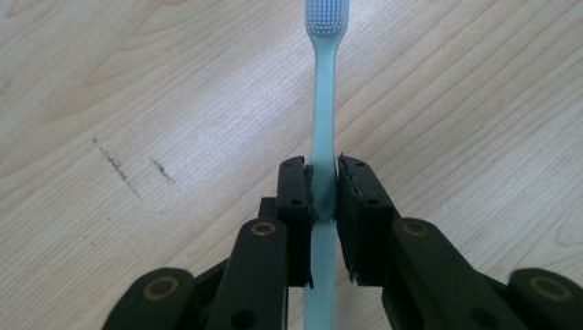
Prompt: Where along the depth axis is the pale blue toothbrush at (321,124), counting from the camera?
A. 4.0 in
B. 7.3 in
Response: A

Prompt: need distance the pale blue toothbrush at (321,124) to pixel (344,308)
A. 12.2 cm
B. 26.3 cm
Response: A

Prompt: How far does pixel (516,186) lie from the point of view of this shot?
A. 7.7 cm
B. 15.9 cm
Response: B

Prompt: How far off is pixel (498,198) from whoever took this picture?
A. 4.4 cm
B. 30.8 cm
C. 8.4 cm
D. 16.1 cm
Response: D

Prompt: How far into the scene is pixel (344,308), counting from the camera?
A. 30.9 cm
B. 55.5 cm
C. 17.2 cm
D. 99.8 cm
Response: C

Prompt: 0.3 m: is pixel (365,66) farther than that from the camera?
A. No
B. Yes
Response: A

